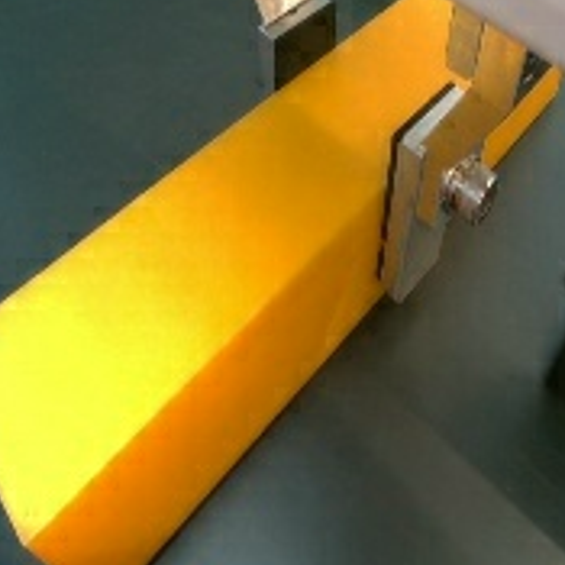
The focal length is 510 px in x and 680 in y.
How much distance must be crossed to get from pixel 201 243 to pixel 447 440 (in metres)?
0.072

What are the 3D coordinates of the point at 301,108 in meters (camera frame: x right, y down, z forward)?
(0.005, -0.033, 0.129)

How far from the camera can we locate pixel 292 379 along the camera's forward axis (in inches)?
4.95

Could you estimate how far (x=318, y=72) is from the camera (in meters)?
0.136

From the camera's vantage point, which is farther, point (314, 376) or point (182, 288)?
point (314, 376)

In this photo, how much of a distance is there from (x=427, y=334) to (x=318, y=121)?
0.179ft

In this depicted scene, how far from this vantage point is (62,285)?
0.340 feet

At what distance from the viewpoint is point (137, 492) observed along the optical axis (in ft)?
0.317

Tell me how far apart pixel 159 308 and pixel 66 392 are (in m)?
0.020

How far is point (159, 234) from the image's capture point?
0.360ft

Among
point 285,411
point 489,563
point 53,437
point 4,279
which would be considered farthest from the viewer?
point 4,279

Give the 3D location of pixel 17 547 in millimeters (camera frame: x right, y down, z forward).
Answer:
(-62, 47, 120)

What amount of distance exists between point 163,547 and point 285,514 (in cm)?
2.9

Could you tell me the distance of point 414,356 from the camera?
139mm

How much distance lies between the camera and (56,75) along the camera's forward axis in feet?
0.674

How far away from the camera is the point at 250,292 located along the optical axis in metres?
0.102

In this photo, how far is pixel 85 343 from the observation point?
0.097 metres

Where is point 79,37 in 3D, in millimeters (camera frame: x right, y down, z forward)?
(-84, -76, 218)

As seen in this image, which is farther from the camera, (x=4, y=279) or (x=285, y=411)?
(x=4, y=279)

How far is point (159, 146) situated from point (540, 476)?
14.4 centimetres

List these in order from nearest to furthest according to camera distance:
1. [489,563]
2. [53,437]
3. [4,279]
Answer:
[53,437]
[489,563]
[4,279]

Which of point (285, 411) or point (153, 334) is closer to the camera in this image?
point (153, 334)
